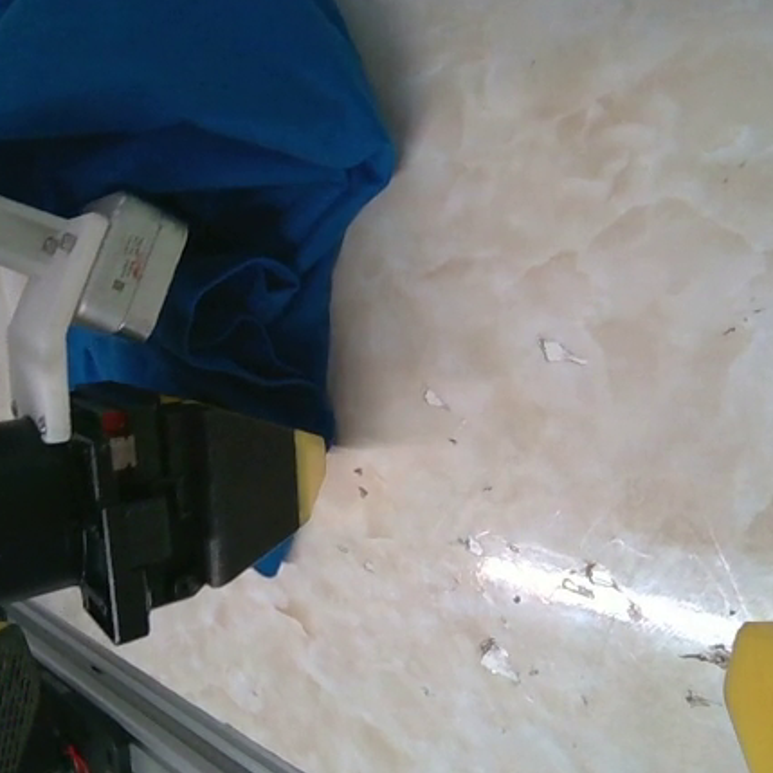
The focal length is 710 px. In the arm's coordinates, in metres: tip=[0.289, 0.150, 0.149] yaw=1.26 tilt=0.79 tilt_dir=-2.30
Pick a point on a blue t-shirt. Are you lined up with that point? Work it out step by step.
Blue t-shirt: at (181, 98)
Spot straight below the gripper: (719, 459)
Gap right in the picture ≈ -0.134 m
Gap up in the picture ≈ 0.103 m
Picture right, in the arm's axes = (cos(yaw), sin(yaw)) = (cos(1.26), sin(1.26)) = (0.306, 0.952)
Picture up, in the arm's axes = (-sin(yaw), cos(yaw)) = (-0.952, 0.306)
Move = gap right × picture right + gap up × picture up = -0.134 × (0.306, 0.952) + 0.103 × (-0.952, 0.306) = (-0.139, -0.096) m
New position = tip + move = (0.289, 0.150) + (-0.139, -0.096) = (0.150, 0.054) m
Length of the move = √((-0.139)² + (-0.096)²) = 0.169 m
Lined up (within 0.02 m)? 0.169 ≥ 0.02, so no
